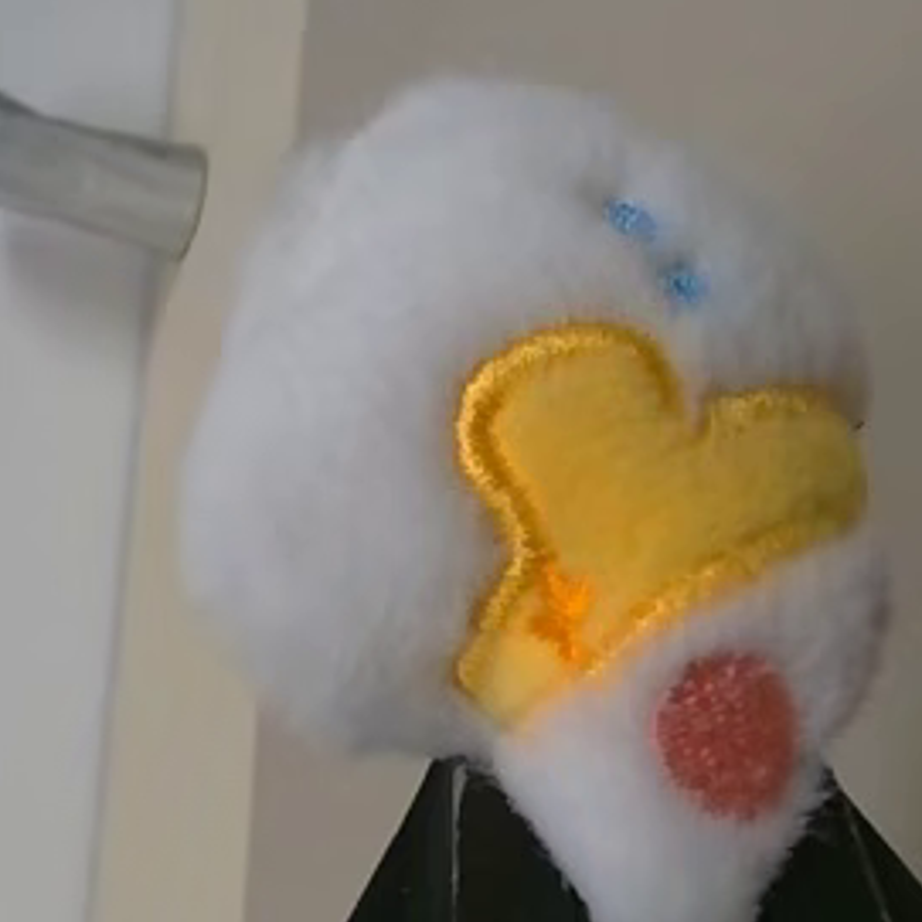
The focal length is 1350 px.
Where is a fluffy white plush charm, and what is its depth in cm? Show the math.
Location: (549, 474)
Opposite edges: (184, 539), (834, 730)
Size in pixels = sqrt((834 - 184)^2 + (730 - 539)^2) = 677 px
True size: about 3.8 cm
Depth = focal length * true size / size in pixels = 1350 * 3.8 / 677 = 7.6 cm
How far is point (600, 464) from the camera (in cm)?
7.2
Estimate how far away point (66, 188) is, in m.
0.53
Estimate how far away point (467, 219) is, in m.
0.07
